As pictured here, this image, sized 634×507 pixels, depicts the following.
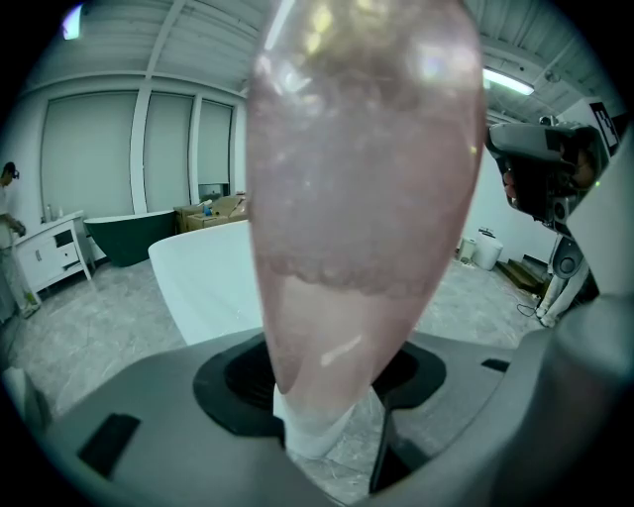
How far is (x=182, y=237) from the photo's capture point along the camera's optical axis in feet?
1.618

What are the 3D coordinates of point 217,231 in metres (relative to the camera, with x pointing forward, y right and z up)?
(0.621, -0.477, 0.099)

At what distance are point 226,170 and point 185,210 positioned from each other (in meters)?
1.633

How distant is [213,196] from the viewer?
8.669 feet

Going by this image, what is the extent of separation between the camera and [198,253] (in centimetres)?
51.9

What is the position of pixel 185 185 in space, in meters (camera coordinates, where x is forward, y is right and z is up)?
(2.074, -2.450, 1.227)

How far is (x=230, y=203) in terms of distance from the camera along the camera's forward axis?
168.5 centimetres

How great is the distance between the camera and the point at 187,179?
206.7cm

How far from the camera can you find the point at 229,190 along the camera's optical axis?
2.900 meters

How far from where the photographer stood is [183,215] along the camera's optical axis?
5.178 ft

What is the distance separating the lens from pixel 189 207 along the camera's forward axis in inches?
68.13

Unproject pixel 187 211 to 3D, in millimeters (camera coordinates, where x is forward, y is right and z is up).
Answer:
(1595, -1765, 550)

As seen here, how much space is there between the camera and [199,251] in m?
0.526

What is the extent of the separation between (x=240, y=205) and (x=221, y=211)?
0.914 ft
